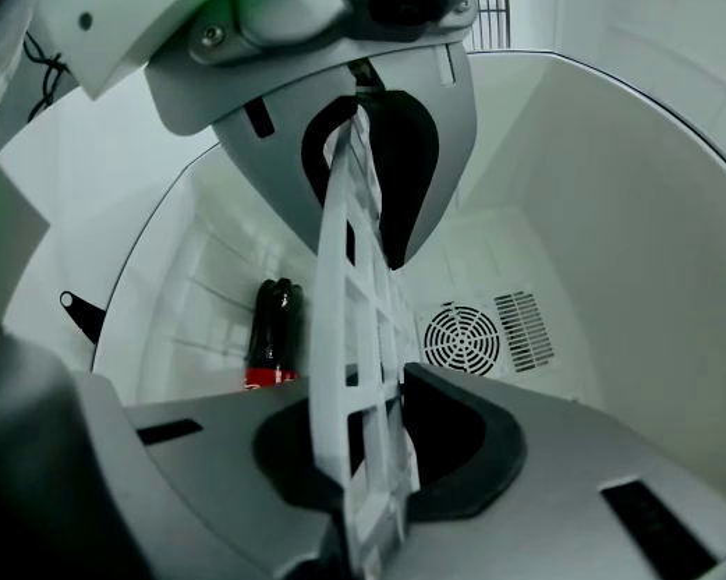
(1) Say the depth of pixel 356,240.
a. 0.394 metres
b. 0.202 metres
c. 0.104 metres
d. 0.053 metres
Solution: c
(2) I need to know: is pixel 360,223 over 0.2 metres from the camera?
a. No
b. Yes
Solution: a
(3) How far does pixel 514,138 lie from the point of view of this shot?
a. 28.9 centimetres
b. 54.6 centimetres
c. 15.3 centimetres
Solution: c
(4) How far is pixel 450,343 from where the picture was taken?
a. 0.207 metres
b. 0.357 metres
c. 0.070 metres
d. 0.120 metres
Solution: a
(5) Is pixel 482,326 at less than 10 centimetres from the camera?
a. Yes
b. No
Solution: b
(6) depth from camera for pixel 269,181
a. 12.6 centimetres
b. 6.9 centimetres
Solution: b
